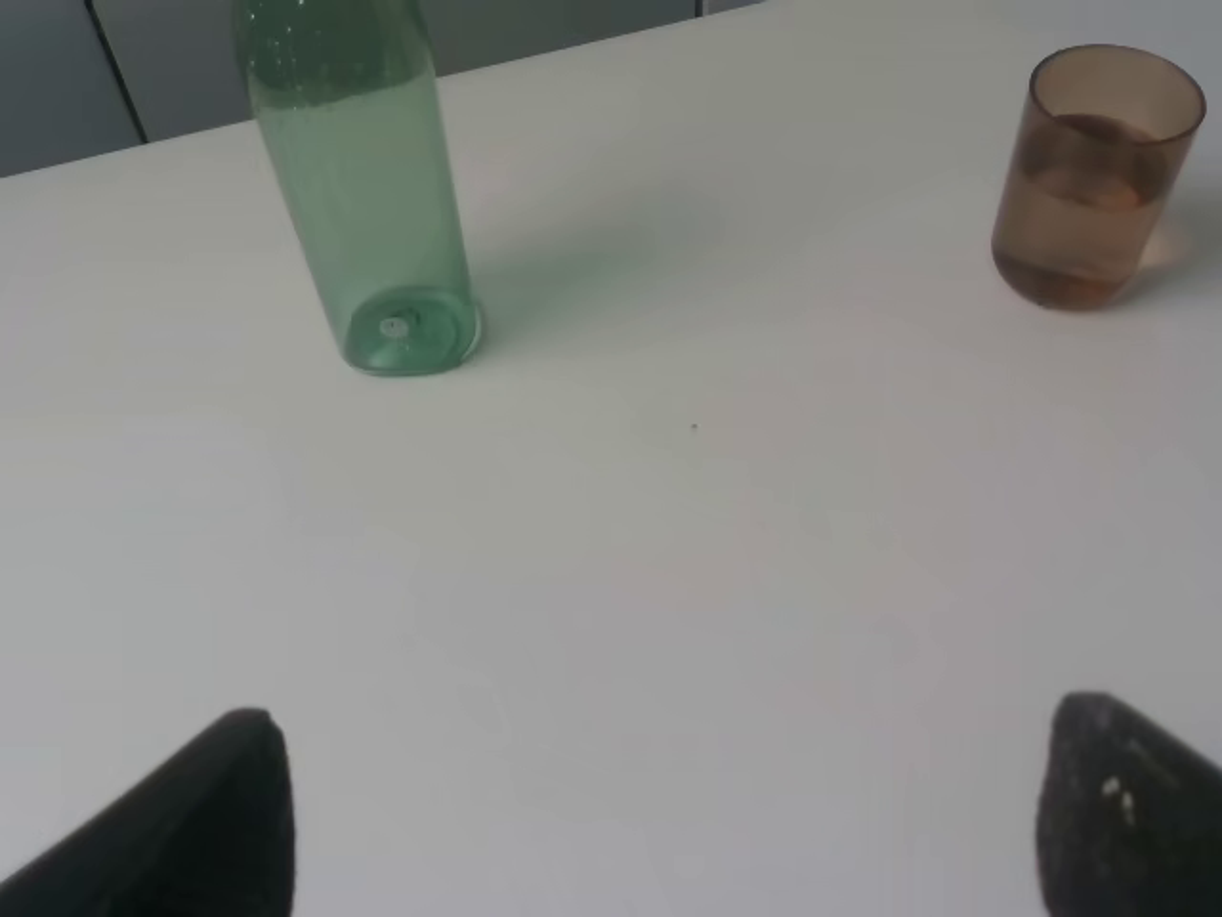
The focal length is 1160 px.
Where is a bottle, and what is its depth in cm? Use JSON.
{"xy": [365, 191], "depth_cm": 43.9}
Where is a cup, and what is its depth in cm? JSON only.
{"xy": [1098, 182], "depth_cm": 46.8}
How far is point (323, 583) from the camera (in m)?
0.443
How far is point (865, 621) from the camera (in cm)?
42.1
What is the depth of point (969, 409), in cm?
49.0
